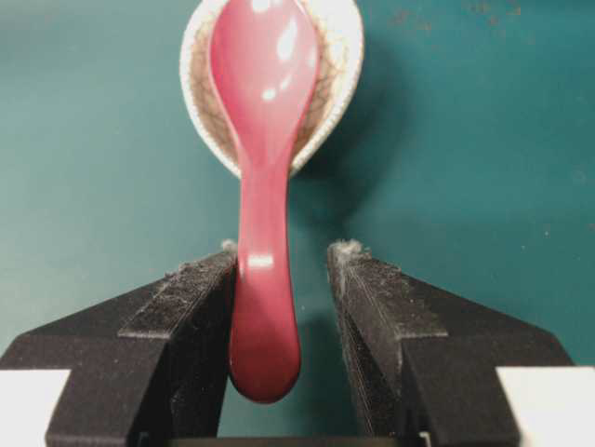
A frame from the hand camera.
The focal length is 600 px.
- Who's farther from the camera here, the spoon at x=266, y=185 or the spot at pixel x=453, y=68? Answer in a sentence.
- That's the spot at pixel x=453, y=68.
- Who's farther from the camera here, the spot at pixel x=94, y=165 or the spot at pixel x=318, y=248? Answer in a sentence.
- That's the spot at pixel x=94, y=165.
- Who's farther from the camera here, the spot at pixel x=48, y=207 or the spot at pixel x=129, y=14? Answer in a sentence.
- That's the spot at pixel x=129, y=14.
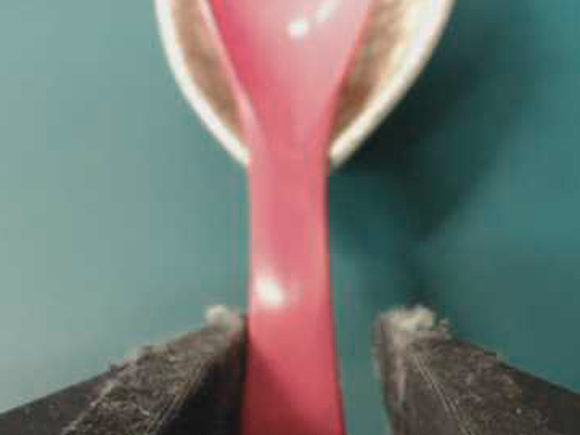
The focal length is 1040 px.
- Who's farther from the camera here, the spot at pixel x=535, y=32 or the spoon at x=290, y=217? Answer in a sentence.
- That's the spot at pixel x=535, y=32.
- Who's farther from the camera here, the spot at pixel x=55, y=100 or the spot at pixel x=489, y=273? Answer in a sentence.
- That's the spot at pixel x=55, y=100.
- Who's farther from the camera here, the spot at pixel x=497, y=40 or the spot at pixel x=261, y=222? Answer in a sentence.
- That's the spot at pixel x=497, y=40.
